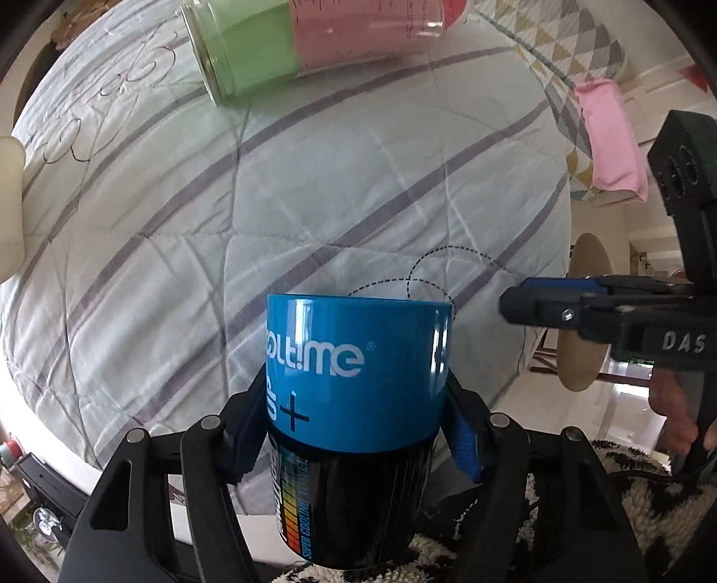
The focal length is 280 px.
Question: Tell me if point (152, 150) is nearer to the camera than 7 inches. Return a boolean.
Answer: True

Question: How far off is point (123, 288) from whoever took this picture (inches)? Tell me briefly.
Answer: 4.0 inches from the camera.

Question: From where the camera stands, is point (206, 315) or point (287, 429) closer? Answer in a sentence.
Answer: Point (287, 429) is nearer.

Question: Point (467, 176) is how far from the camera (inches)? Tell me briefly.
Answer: Depth: 5.5 inches.

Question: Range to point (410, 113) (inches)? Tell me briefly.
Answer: Maybe 5.2 inches.

